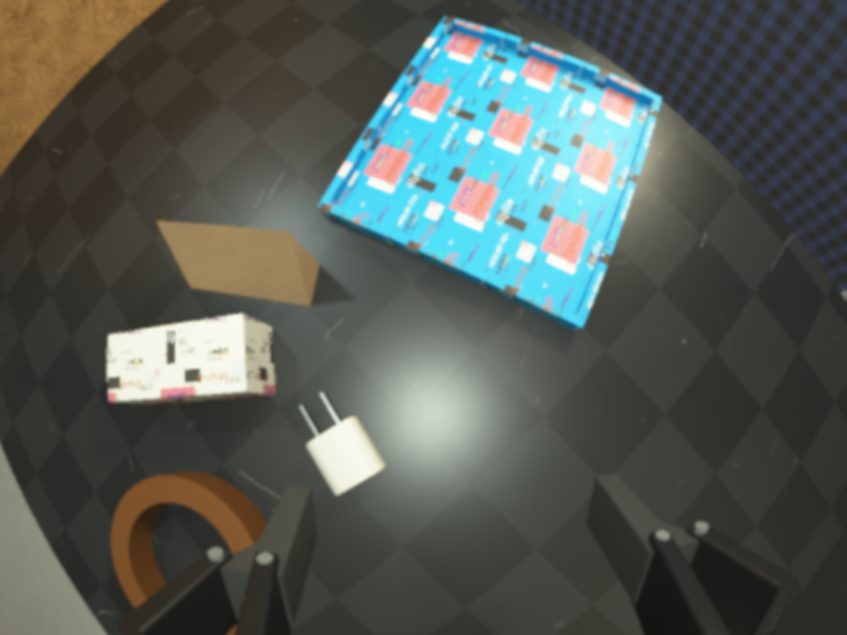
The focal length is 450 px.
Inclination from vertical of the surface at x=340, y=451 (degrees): 90 deg
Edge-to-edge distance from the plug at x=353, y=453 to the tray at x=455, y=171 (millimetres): 87 millimeters
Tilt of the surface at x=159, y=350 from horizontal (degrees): 0 deg
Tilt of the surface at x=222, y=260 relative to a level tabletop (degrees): 64 deg
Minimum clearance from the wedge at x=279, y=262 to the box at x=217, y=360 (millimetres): 15 millimeters
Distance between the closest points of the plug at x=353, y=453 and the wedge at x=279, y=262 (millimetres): 49 millimeters
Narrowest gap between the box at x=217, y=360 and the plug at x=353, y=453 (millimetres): 19 millimeters
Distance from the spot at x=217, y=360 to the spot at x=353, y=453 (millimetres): 79 millimeters
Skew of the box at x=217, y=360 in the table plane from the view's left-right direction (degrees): 6 deg
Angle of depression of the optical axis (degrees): 78 deg
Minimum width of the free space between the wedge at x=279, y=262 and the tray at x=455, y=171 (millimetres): 27 millimeters
